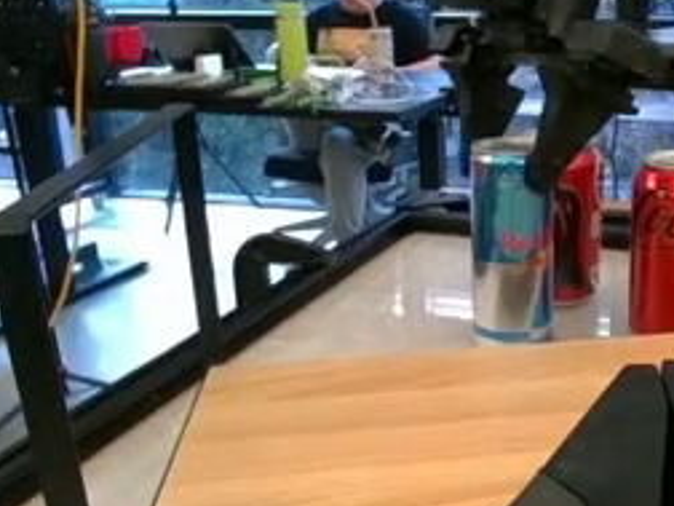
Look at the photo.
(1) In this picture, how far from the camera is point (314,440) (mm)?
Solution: Roughly 380 mm from the viewpoint.
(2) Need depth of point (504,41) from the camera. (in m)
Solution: The depth is 0.517 m.
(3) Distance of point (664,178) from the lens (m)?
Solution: It's roughly 0.504 m from the lens.
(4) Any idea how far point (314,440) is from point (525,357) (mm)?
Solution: It's about 120 mm.
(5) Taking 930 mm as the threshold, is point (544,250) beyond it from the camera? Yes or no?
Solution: no
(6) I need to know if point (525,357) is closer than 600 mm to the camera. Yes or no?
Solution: yes
